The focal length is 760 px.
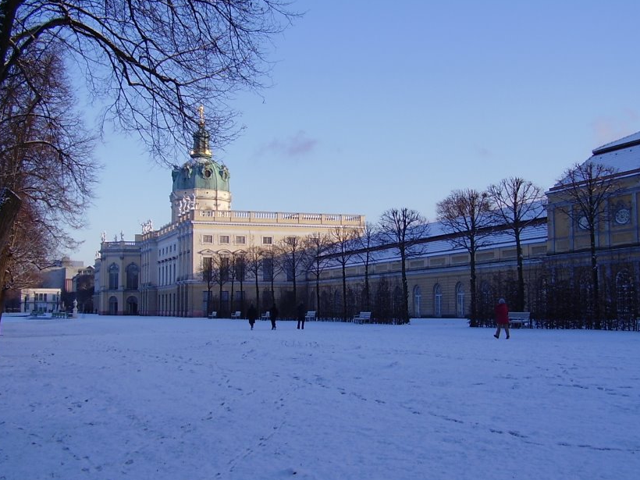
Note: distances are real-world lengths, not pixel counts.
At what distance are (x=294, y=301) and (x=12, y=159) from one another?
154 feet

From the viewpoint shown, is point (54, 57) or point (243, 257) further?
point (243, 257)

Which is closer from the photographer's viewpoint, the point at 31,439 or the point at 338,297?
the point at 31,439

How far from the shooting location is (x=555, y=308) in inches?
1346

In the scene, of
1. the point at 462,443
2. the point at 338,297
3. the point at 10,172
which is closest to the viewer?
the point at 462,443

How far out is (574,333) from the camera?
2875 centimetres

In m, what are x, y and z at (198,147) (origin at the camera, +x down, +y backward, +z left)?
(-1.25, -10.32, 1.65)

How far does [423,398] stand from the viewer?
11714 millimetres

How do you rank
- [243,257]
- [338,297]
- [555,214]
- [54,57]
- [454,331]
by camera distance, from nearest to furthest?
1. [54,57]
2. [454,331]
3. [555,214]
4. [338,297]
5. [243,257]

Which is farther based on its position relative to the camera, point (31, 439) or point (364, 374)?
point (364, 374)

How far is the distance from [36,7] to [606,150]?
43.0m

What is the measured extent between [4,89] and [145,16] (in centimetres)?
339

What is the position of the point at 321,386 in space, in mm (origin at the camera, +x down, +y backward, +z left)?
(2611, -13514, -37)

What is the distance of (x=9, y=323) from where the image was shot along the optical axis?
66388mm

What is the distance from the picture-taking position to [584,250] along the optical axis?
45954 millimetres

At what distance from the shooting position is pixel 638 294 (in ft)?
106

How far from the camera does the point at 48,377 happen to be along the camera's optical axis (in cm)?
1700

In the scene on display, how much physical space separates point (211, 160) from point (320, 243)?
62.6 meters

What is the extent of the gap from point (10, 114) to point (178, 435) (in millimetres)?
7594

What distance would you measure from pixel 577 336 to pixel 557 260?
21.9 m

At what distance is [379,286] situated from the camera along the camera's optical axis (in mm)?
48426

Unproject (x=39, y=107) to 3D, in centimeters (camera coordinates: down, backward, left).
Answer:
(-236, -1355, 497)

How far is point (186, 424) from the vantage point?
1041 cm
